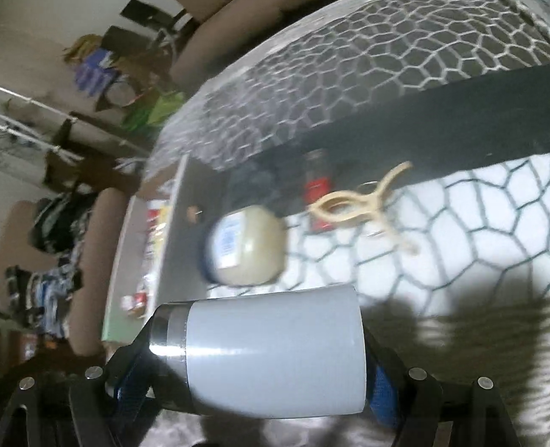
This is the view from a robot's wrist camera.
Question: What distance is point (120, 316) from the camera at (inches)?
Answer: Somewhere near 13 inches.

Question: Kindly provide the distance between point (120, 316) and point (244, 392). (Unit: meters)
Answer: Approximately 0.35 meters.

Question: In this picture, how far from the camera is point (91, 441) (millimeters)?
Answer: Somewhere near 34 millimeters.

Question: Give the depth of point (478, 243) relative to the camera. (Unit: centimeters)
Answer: 13 centimeters or so.

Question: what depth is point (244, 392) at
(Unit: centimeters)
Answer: About 8 centimeters from the camera.

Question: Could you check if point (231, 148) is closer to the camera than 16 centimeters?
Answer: no

